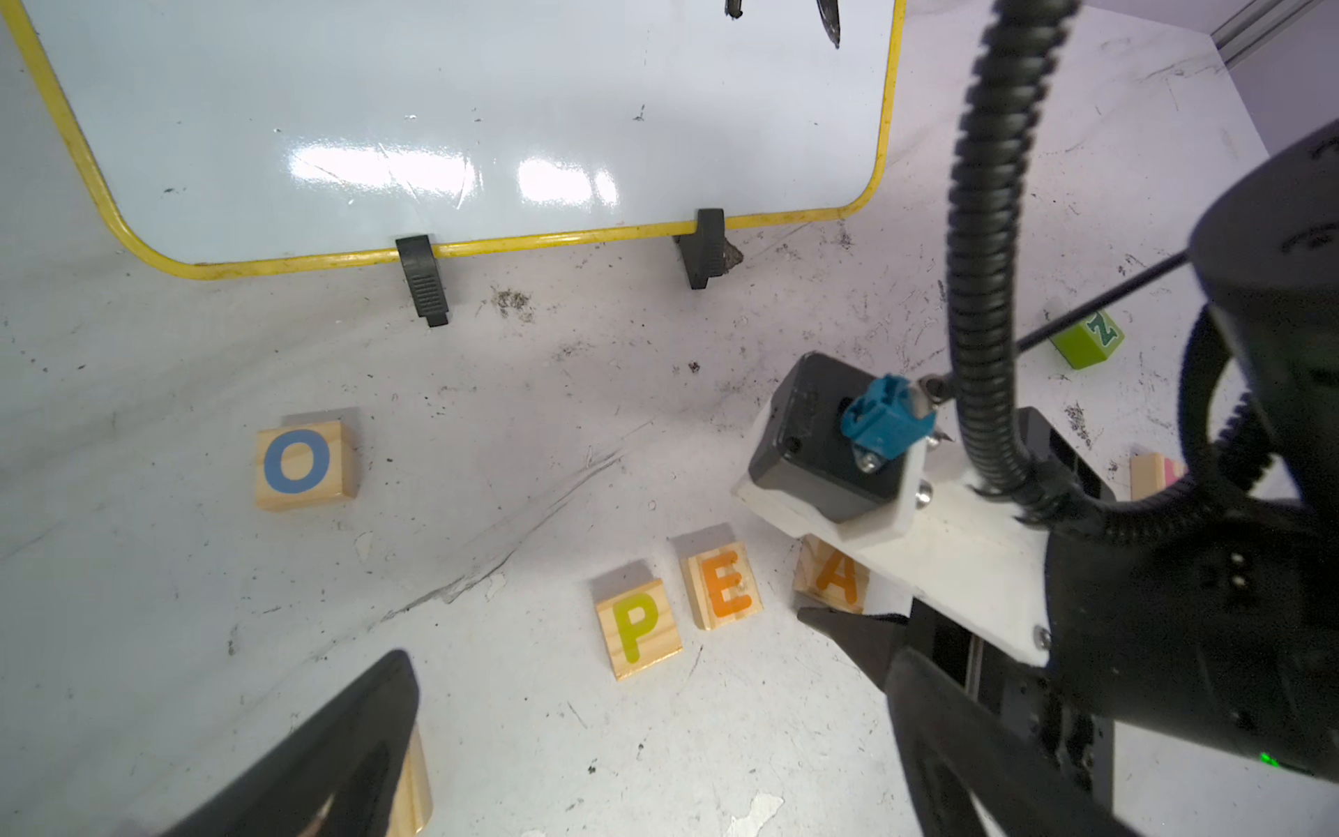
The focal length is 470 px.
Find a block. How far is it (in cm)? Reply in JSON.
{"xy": [639, 629], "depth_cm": 19.8}
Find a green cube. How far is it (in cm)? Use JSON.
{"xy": [1090, 341], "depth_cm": 30.2}
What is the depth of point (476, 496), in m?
0.212
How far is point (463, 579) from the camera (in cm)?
20.2
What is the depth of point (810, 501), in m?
0.124
